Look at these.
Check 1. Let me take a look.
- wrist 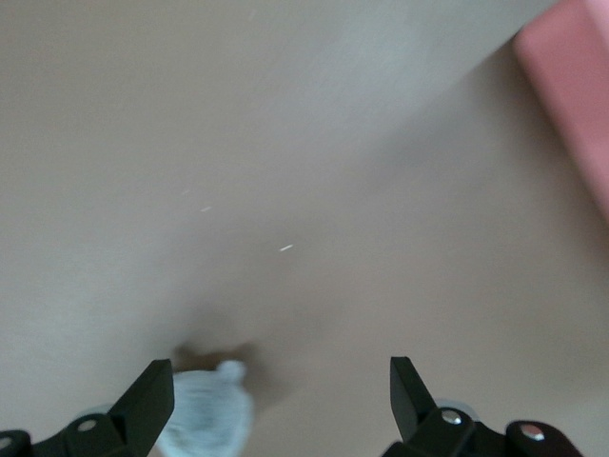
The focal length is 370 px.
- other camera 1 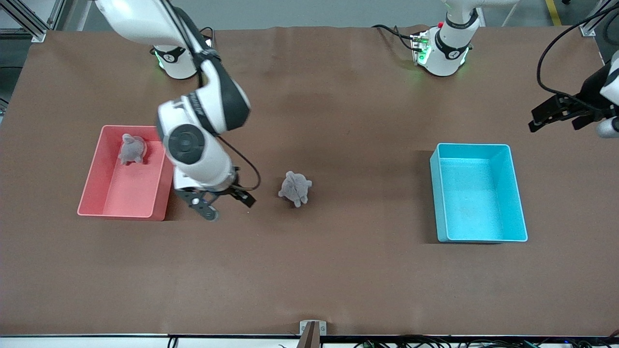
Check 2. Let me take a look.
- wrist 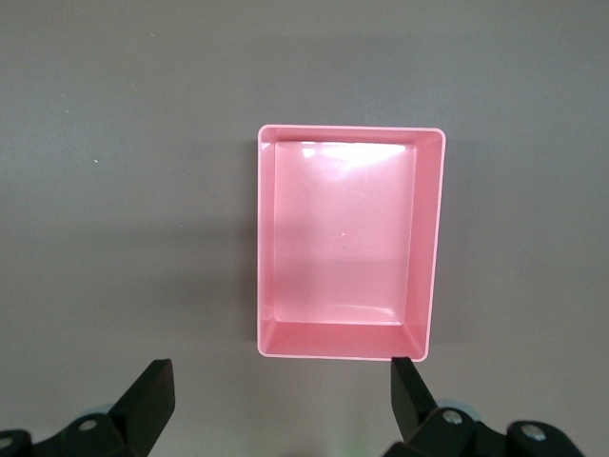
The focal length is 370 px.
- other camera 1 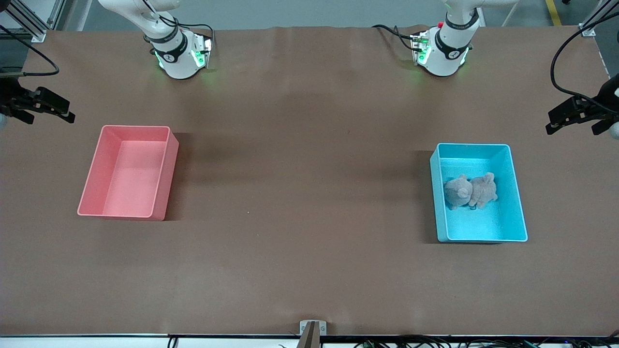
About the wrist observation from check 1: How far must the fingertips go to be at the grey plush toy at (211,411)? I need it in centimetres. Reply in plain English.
Something like 23.1 cm.
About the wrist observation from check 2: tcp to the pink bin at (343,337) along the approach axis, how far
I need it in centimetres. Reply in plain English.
I'd say 39.5 cm.
